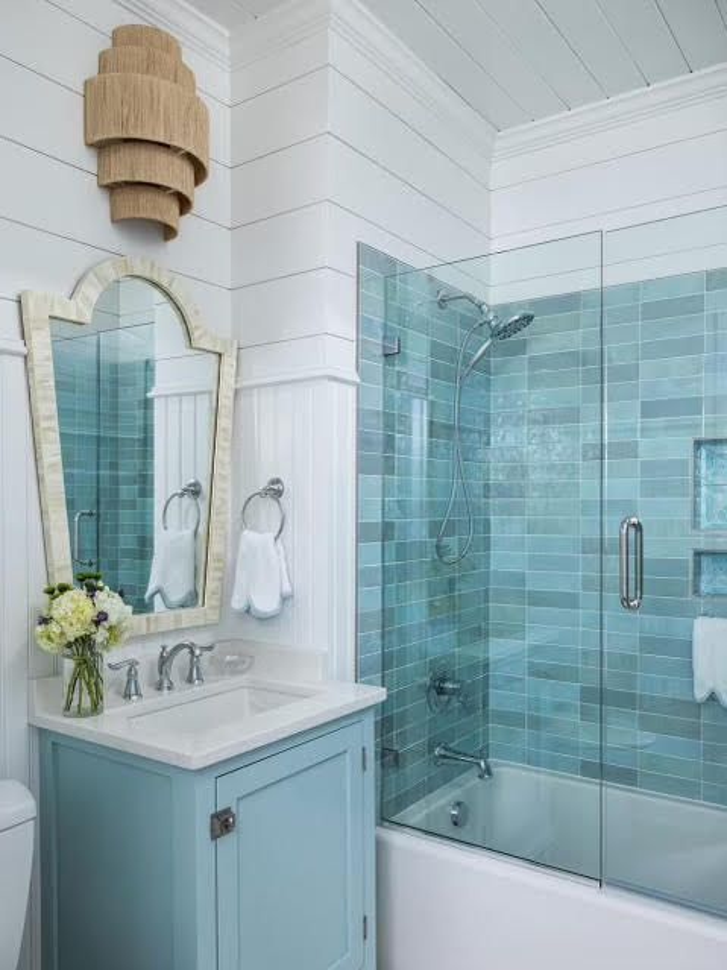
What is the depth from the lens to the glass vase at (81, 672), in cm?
185.4
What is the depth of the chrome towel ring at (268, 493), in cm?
235.0
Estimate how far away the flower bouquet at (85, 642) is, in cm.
183.5
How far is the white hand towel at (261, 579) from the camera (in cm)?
229.5
